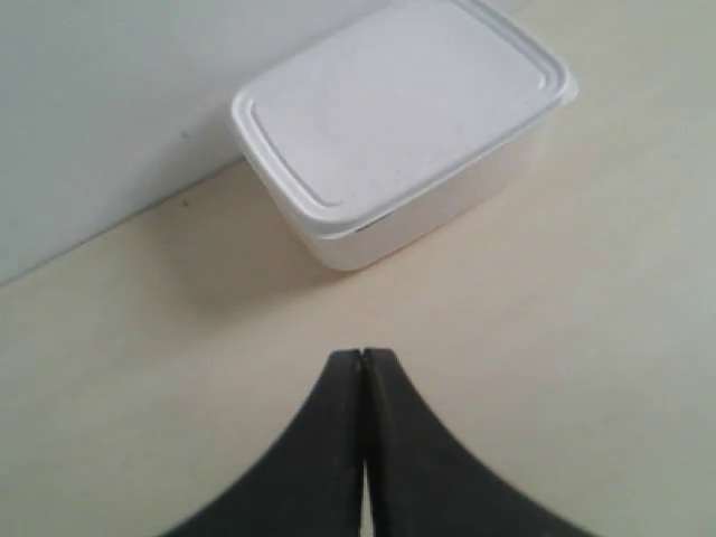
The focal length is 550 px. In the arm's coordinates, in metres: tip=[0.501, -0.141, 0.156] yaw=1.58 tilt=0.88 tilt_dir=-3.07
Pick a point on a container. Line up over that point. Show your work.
Container: at (403, 111)
Going straight down, the gripper lands at: (384, 490)
Error right in the image ≈ 0.017 m
Error up in the image ≈ 0.203 m
Image right, in the arm's axes = (cos(yaw), sin(yaw)) = (cos(1.58), sin(1.58)) = (-0.009, 1.000)
Image up, in the arm's axes = (-sin(yaw), cos(yaw)) = (-1.000, -0.009)
Move = error right * image right + error up * image up = 0.017 * (-0.009, 1.000) + 0.203 * (-1.000, -0.009) = (-0.203, 0.015) m
New position = tip + move = (0.501, -0.141) + (-0.203, 0.015) = (0.298, -0.126) m
Length of the move = sqrt((-0.203)^2 + 0.015^2) = 0.204 m
Lined up already (within 0.02 m)? 0.204 >= 0.02, so no
